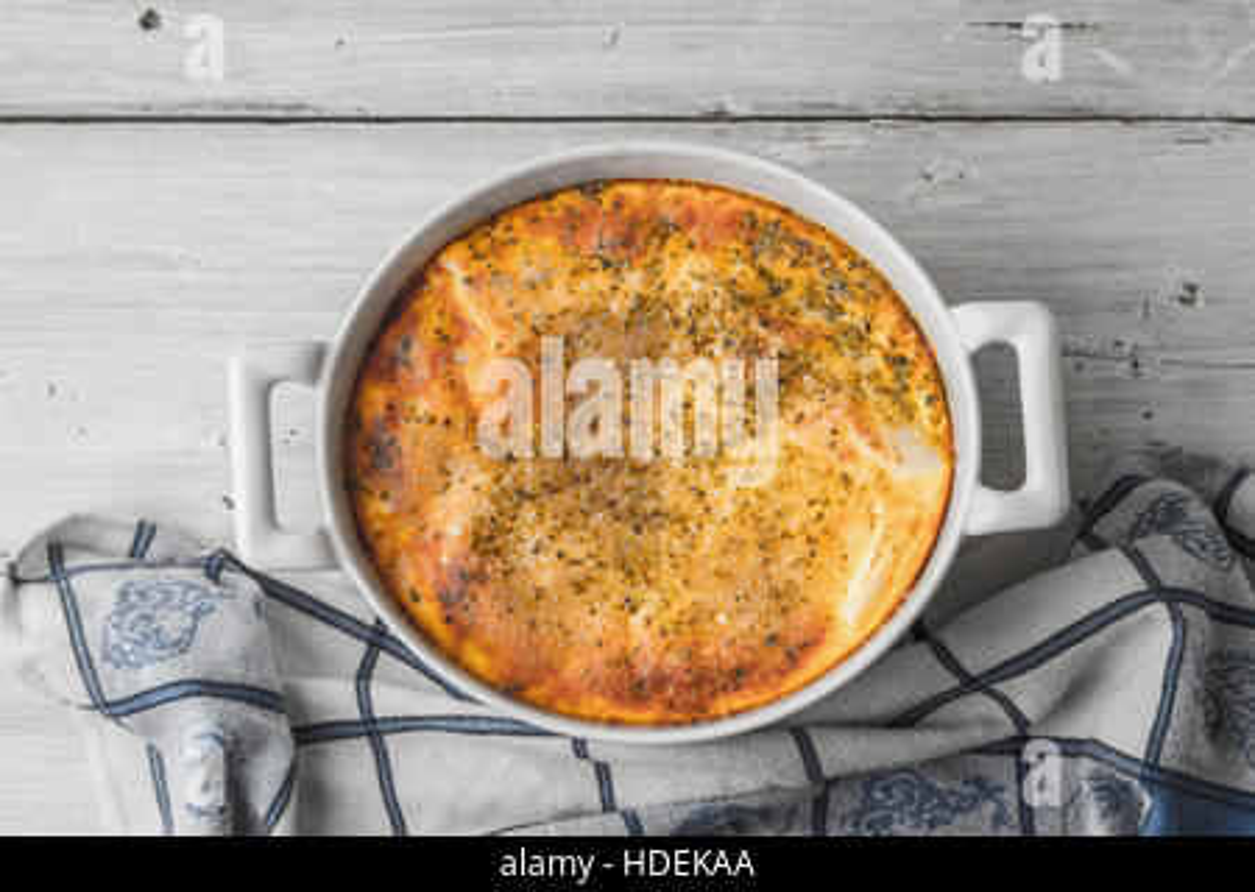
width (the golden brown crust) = 22.3 centimetres
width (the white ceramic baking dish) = 30.0 centimetres
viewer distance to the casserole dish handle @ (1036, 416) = 70.3 centimetres
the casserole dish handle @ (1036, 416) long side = 8.1 centimetres
